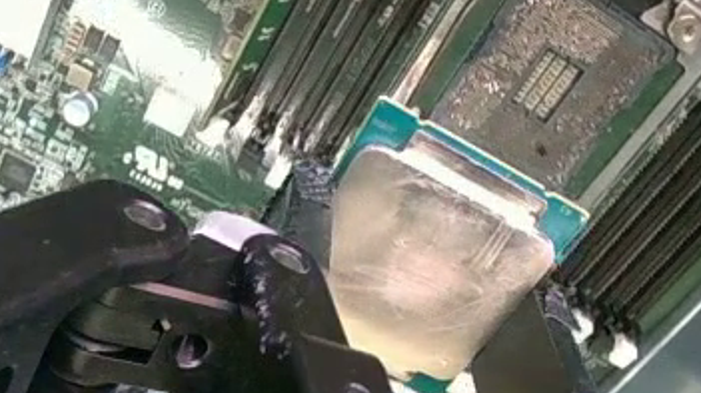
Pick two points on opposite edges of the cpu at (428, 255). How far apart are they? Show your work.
True span ≈ 4.0 cm
Endpoints: (331, 197), (511, 305)
Span in pixels = sqrt((511 - 331)^2 + (305 - 197)^2) = 210 px
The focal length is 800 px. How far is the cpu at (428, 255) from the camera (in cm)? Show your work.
Distance = focal length * true span / span in pixels = 800 * 4.0 / 210 = 15.2 cm
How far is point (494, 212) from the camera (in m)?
0.140
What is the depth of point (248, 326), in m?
0.103
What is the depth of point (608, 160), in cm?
25.1
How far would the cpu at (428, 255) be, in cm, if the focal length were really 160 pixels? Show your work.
Distance = focal length * true span / span in pixels = 160 * 4.0 / 210 = 3.0 cm
